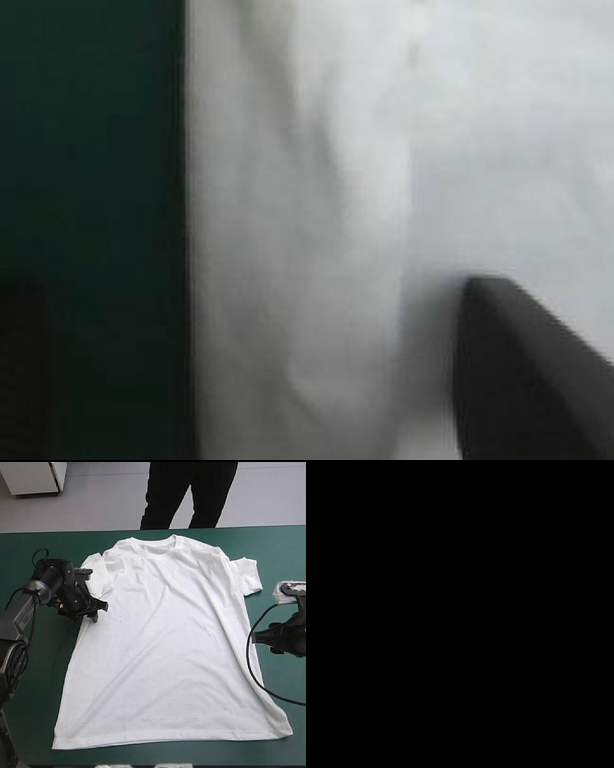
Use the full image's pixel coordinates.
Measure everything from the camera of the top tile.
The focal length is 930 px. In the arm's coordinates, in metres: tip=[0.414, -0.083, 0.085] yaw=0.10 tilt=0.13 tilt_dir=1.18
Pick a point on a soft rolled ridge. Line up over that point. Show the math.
Soft rolled ridge: at (306, 165)
Spot straight below the gripper: (262, 343)
Gap right in the picture ≈ 0.006 m
Gap up in the picture ≈ 0.026 m
Picture right, in the arm's axes = (cos(yaw), sin(yaw)) = (cos(0.10), sin(0.10)) = (0.995, 0.100)
Picture up, in the arm's axes = (-sin(yaw), cos(yaw)) = (-0.100, 0.995)
Move = gap right × picture right + gap up × picture up = 0.006 × (0.995, 0.100) + 0.026 × (-0.100, 0.995) = (0.003, 0.026) m
Goal = tip + move = (0.414, -0.083) + (0.003, 0.026) = (0.417, -0.057) m
Distance to move = √(0.003² + 0.026²) = 0.026 m
Lined up already (within 0.02 m)? 0.026 ≥ 0.02, so no
